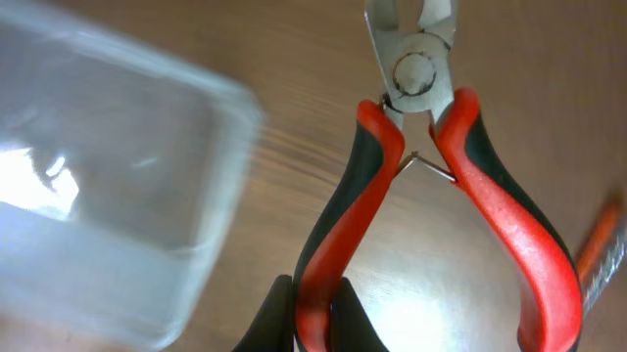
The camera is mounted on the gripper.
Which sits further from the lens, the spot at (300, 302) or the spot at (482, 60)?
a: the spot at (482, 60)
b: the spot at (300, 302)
a
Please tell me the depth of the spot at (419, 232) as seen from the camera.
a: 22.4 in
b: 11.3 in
b
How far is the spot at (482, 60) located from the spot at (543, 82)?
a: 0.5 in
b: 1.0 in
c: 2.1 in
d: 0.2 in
c
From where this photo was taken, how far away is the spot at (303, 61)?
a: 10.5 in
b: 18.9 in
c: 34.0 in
a
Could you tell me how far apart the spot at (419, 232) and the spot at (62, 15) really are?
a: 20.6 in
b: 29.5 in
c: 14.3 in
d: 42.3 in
c
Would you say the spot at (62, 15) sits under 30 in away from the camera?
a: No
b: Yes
b
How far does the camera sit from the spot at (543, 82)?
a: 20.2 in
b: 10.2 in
b
